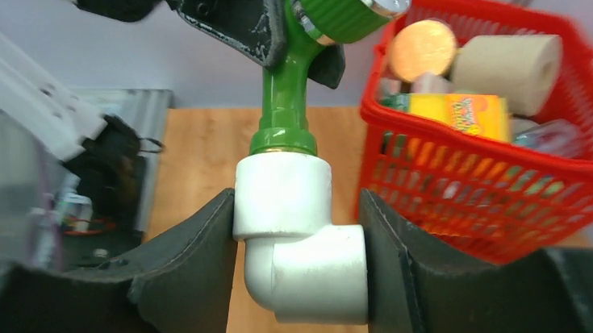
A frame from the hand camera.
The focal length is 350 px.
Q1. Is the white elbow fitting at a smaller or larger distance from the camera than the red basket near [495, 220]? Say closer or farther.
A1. Closer.

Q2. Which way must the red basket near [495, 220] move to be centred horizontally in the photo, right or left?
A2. Left.

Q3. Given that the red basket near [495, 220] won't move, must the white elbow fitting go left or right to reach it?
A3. Right.

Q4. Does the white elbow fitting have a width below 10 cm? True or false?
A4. True.

